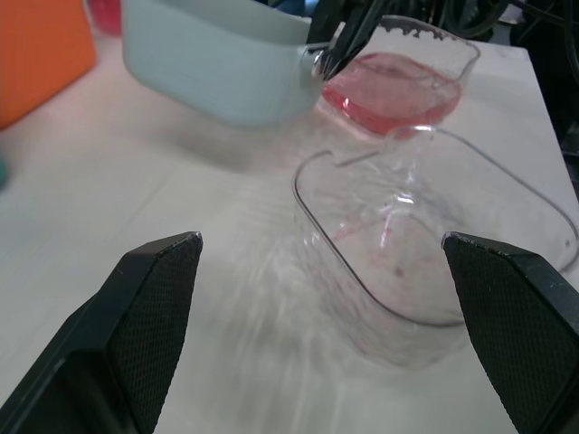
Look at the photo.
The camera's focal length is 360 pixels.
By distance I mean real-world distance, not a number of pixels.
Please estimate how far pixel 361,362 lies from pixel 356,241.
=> Around 0.102 m
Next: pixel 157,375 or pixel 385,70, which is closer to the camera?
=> Pixel 157,375
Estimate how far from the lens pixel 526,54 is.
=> Around 0.591 m
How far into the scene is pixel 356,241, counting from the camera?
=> Around 0.301 m
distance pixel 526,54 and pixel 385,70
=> Around 0.299 m
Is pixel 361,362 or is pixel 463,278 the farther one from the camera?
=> Pixel 361,362
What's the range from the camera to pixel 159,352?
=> Around 0.070 m
